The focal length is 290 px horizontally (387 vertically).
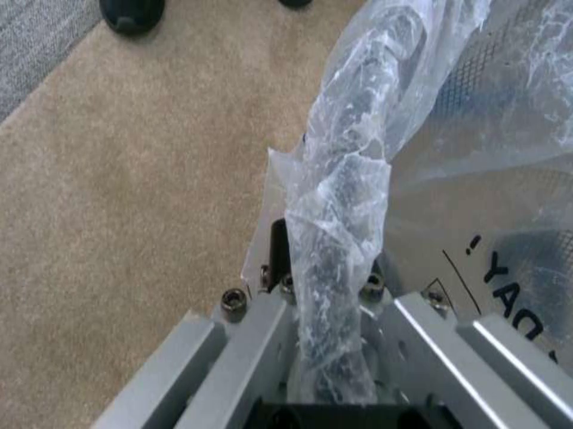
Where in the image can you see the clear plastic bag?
(340, 197)

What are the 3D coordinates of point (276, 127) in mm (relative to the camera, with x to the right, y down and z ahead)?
(-17, -108, 465)

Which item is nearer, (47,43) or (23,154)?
(23,154)

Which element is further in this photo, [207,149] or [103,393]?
[207,149]

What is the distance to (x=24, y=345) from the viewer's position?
298 mm

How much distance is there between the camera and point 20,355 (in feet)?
0.968

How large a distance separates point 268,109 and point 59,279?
0.328m

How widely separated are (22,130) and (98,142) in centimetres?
9.0

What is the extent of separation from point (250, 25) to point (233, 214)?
0.292 meters

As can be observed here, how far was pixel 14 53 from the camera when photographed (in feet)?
1.371

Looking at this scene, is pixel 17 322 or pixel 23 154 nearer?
pixel 17 322

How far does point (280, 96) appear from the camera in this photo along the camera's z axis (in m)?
0.488

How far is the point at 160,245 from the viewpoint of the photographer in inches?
14.30

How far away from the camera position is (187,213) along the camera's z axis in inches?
15.15

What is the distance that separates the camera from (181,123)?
42.9 centimetres

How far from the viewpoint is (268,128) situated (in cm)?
46.0

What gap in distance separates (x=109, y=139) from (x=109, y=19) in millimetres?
156

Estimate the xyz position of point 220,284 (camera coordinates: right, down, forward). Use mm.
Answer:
(-82, 62, 362)
